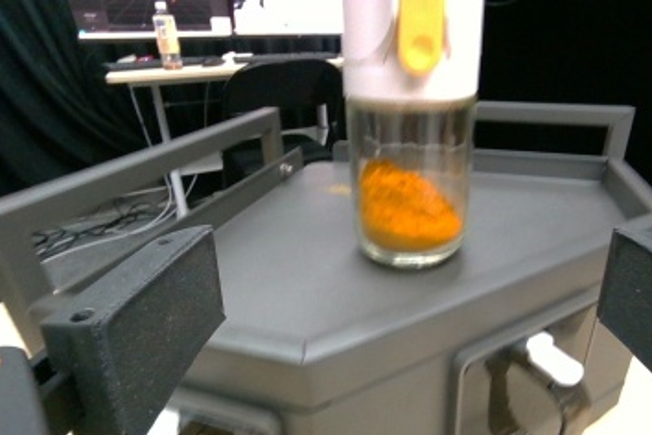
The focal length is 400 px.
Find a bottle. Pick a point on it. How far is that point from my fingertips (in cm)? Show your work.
Where the fingertips would meet: at (407, 248), depth ~ 11.4 cm
Bottle: at (409, 48), depth ~ 14.2 cm
Ahead = object depth - fingertip depth = 14.2 - 11.4 = 2.8 cm
Right of the fingertips ~ 0.3 cm
Down from the fingertips ~ -6.9 cm
Total distance = sqrt(ahead**2 + right**2 + down**2) = sqrt(2.8**2 + 0.3**2 + (-6.9)**2) = 7.5 cm
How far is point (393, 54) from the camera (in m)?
0.149
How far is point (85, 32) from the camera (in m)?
1.543
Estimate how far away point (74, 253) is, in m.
1.696
